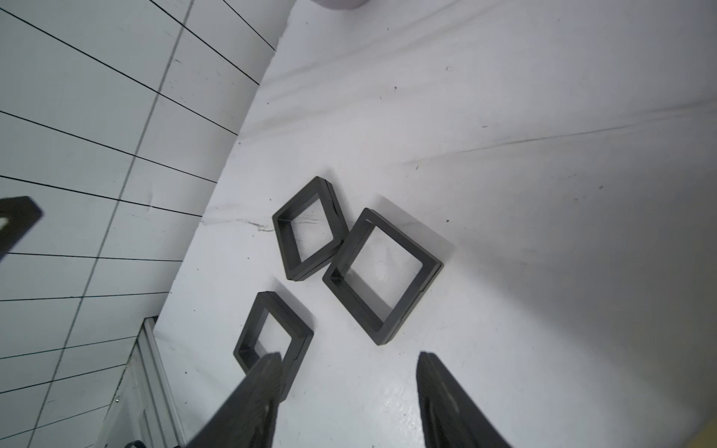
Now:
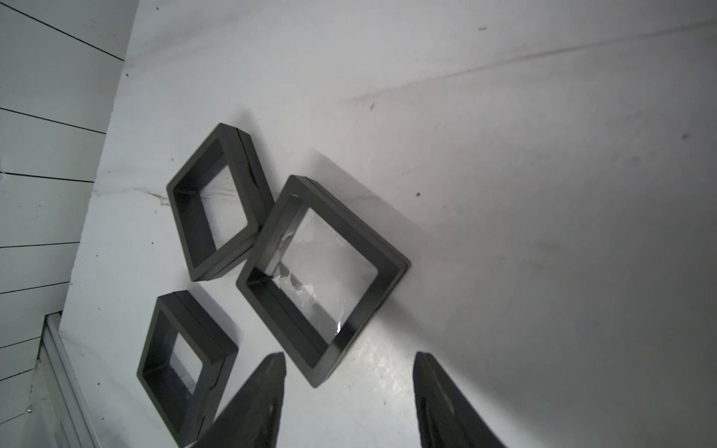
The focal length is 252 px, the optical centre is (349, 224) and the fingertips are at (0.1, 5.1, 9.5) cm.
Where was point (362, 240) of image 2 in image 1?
[413, 247]
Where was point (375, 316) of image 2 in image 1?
[421, 295]
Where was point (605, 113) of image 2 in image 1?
[557, 174]
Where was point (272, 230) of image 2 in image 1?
[349, 243]
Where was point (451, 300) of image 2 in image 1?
[471, 286]
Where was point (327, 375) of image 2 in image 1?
[386, 338]
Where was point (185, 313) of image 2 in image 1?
[276, 305]
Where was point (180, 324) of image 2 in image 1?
[275, 311]
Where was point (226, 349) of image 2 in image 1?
[306, 330]
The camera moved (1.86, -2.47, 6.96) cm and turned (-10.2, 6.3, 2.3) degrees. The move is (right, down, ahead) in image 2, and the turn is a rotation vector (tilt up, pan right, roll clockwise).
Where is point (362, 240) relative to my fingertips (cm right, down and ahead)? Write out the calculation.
Same point in image 1: (413, 247)
Lens distortion: small
Corrected for the turn = (413, 247) rotated by (10.2, -6.3, -2.3) degrees = (384, 200)
Disparity in y = 200 - 240 = -40 px
Pixels from centre = 200 - 224 = -24 px
Depth = (focal length * move down - pixels from centre * move ahead) / disparity = (252 * (-2.47) - (-24) * 6.96) / (-40) = (-622.44 - (-167.04)) / (-40) = -455.4 / (-40) = 11.4 cm
Right of the camera = (x - centre x) * depth / focal length = (362 - 349) * 11.4 / 252 = 0.6 cm
Down from the camera = (y - centre y) * depth / focal length = (240 - 224) * 11.4 / 252 = 0.7 cm
Offset = (right, down, depth) - fingertips = (0.6, 0.7, 11.4) - (0.1, 5.1, 9.5) = (0.5, -4.4, 1.9) cm
Would the fingertips close on that exact spot? no
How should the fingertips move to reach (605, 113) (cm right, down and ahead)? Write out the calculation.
Same point in image 1: (557, 174)
Lens distortion: small
Corrected for the turn = (557, 174) rotated by (10.2, -6.3, -2.3) degrees = (521, 124)
Disparity in x = 521 - 605 = -84 px
Pixels from centre = 521 - 349 = 172 px
Depth = (focal length * move right - pixels from centre * move ahead) / disparity = (252 * 1.86 - 172 * 6.96) / (-84) = (468.72 - 1197.12) / (-84) = -728.4 / (-84) = 8.7 cm
Right of the camera ≈ 8.9 cm
Down from the camera ≈ -3.6 cm
Offset = (right, down, depth) - fingertips = (8.9, -3.6, 8.7) - (0.1, 5.1, 9.5) = (8.8, -8.7, -0.8) cm
Would the fingertips close on that exact spot? no
